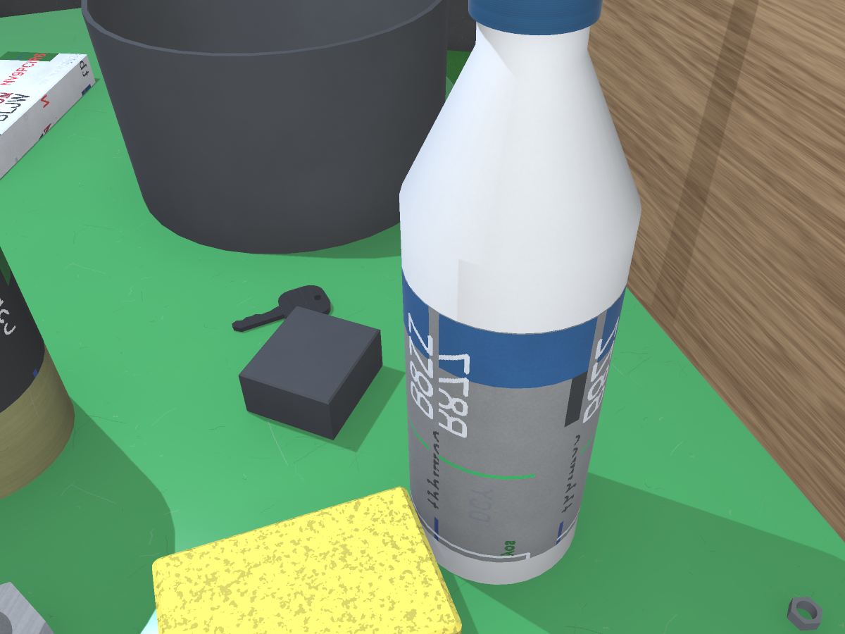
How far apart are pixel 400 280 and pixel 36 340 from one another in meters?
0.178

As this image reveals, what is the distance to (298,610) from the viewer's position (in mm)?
242

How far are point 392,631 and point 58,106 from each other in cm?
47.5

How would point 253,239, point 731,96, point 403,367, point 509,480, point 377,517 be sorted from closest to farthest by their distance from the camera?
point 509,480 < point 377,517 < point 403,367 < point 253,239 < point 731,96

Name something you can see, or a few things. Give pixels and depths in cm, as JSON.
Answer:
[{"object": "nut", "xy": [808, 607], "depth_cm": 26.9}, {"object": "block", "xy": [312, 372], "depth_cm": 32.8}]

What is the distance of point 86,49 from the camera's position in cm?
65.2

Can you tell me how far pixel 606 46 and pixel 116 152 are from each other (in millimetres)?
491

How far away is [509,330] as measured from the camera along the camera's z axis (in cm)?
19.8

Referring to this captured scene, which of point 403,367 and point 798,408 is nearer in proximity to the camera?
point 403,367

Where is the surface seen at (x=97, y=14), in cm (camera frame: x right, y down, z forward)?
(-18.0, -16.8, 42.8)

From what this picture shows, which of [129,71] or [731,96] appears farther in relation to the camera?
[731,96]

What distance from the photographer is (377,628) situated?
0.777 feet

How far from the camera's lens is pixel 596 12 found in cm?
16.8

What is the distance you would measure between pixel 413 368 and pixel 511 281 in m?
0.057

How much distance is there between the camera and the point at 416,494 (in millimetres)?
275

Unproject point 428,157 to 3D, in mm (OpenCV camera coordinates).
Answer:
(2, -40, 194)

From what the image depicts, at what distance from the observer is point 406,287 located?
0.709 feet

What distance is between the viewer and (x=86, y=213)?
46.5cm
